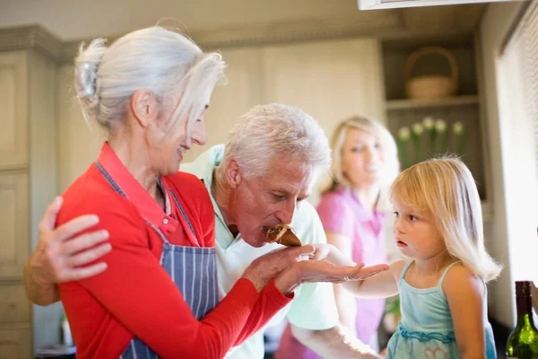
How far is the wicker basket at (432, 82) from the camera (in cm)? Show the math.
Endpoints: (404, 73), (458, 73)
Physical size ~ 23.8 cm
Size in the image = 458 - 404 = 54 px
Focal length ~ 630 px
Depth = focal length * physical size / size in the image = 630 * 23.8 / 54 = 277.7 cm
